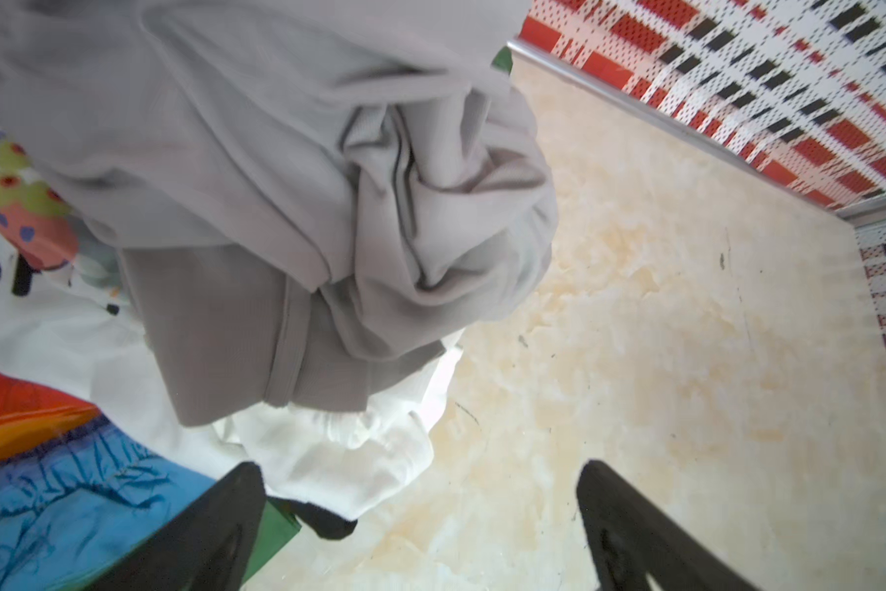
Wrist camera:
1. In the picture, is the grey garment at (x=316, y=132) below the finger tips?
No.
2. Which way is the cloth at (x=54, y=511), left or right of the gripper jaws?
Left.
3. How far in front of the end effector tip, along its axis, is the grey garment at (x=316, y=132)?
5.7 centimeters.
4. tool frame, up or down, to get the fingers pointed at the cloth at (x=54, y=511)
Down.
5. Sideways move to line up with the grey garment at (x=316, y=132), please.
3.2 centimeters to the left.
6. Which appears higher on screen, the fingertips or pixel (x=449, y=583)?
The fingertips.
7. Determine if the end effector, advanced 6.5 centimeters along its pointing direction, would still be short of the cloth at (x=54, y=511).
No.
